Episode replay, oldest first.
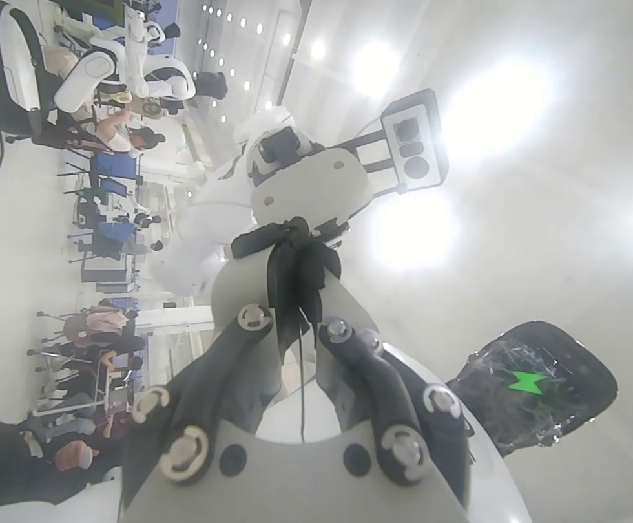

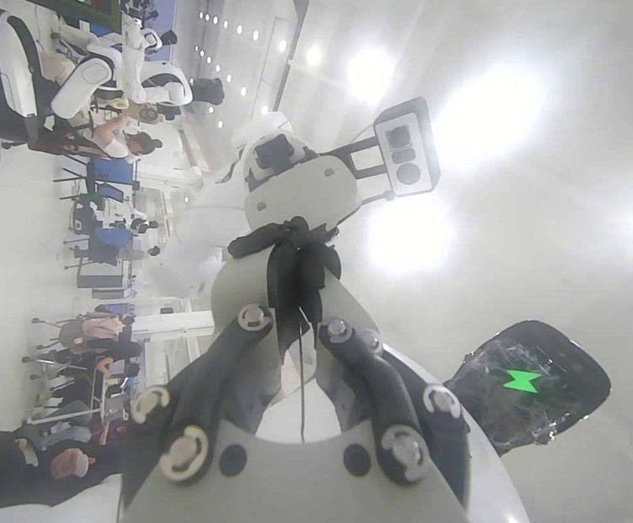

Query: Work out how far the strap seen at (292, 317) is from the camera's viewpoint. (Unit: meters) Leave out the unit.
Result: 0.11
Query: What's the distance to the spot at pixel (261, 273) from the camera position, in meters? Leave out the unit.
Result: 0.10
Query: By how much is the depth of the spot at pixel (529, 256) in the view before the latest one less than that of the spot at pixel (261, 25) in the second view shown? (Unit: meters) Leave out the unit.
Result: 2.15
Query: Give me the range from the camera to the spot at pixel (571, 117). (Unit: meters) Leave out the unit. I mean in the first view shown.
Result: 3.24
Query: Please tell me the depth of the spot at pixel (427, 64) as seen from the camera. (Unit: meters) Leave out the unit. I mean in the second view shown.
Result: 4.05
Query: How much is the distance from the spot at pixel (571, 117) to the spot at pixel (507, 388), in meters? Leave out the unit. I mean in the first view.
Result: 4.11
